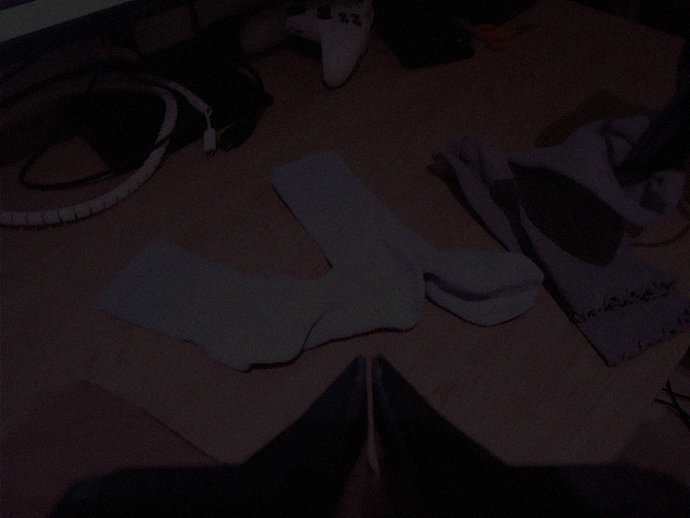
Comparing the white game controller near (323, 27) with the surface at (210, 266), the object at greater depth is the white game controller near (323, 27).
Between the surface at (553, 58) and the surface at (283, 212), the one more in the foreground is the surface at (283, 212).
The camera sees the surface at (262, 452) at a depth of 0.085 metres.
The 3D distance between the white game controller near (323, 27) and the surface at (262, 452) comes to 0.541 metres.
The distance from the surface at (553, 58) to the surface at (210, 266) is 0.467 metres.
